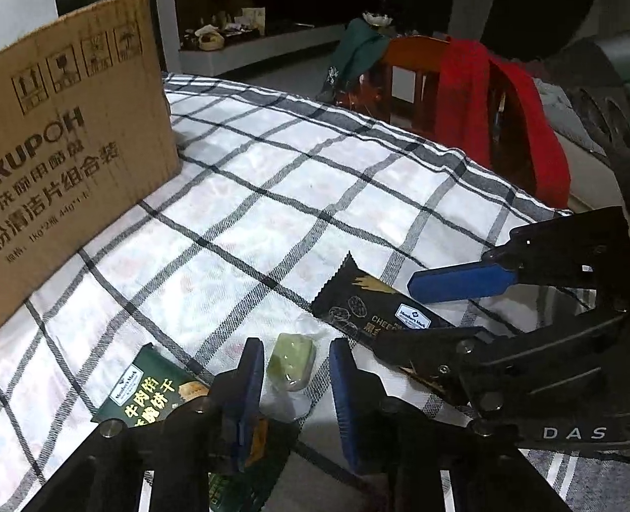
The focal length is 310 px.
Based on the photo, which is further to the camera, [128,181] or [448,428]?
[128,181]

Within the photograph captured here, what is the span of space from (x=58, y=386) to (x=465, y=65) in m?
0.64

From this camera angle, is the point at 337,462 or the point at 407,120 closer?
the point at 337,462

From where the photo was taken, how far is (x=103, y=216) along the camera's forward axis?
181 millimetres

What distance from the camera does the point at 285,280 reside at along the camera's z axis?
0.17 metres

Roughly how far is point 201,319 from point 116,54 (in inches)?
6.45

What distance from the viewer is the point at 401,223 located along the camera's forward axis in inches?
8.11

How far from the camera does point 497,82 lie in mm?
417

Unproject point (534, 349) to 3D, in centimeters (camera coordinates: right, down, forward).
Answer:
(6.9, 2.8, 7.5)

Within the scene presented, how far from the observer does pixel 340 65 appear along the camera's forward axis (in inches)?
17.41

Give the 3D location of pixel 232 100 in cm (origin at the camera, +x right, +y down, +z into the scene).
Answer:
(-9.4, -18.3, 32.2)

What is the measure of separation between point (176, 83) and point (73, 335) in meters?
0.39

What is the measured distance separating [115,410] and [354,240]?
0.534 ft

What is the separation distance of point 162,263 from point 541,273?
0.686 feet

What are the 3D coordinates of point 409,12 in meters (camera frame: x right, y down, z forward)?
(1.361, -3.351, 3.154)

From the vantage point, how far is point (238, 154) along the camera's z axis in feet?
0.81

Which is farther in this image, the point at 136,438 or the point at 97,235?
the point at 97,235

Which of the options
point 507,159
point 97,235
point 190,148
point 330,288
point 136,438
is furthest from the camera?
point 507,159

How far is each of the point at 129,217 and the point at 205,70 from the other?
2.21m

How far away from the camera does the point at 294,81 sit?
7.313 feet

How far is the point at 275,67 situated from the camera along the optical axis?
247.8 centimetres

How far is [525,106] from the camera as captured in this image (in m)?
0.38

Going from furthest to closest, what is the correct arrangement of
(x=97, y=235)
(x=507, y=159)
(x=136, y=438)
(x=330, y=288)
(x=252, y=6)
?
(x=252, y=6)
(x=507, y=159)
(x=97, y=235)
(x=330, y=288)
(x=136, y=438)
